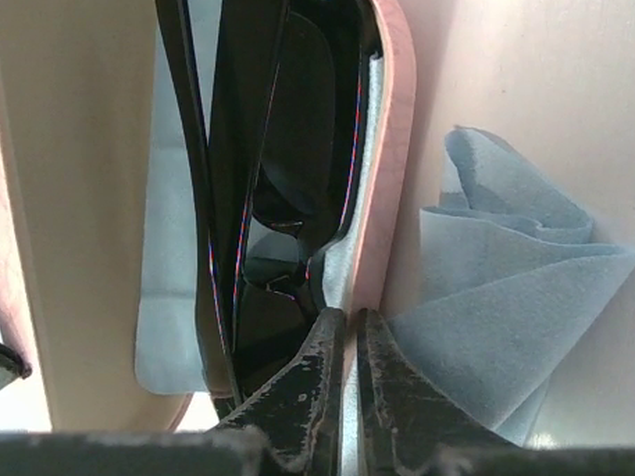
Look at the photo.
What's the z-distance of the surface at 363,172 from the camera (cm)? -> 13.4 cm
What is the distance between the camera and the surface at 120,343 (cm)? -> 15.5 cm
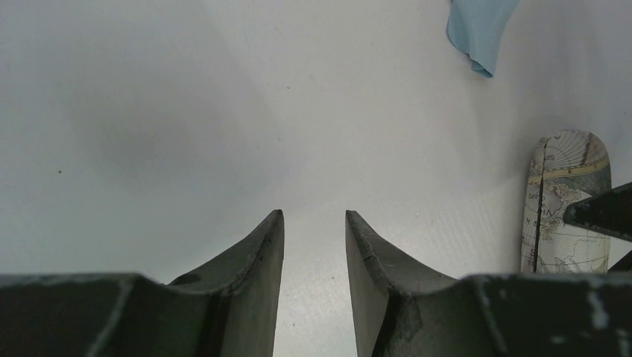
What's the z-distance of the surface at 171,150 from the camera (cm)? -> 17.8 cm
What is the distance between the camera and the surface at 240,294 (cm)? -> 6.3 cm
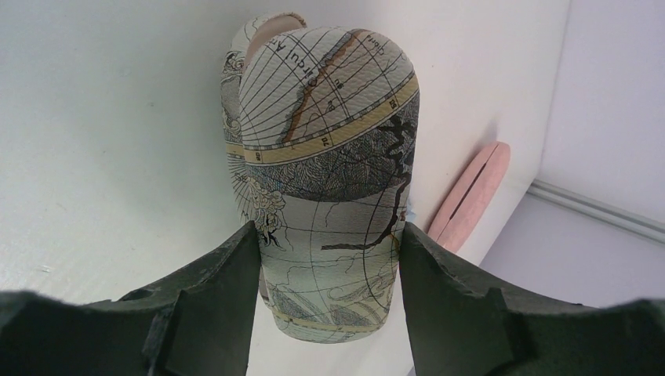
What's the z-distance of the surface at 463,188 from the camera (cm)? -> 36.5 cm
What is the distance between the camera and the surface at 485,280 (cm)? -> 8.2 cm
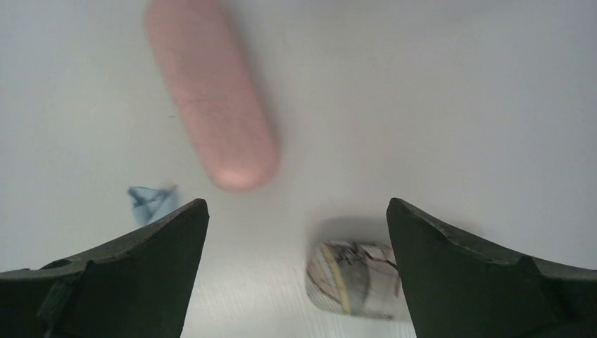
What's the z-distance of the surface at 504,303 from the camera (cm)? -> 6.5 cm
What is the distance between the camera and the surface at 72,51 (cm)? -> 25.6 cm
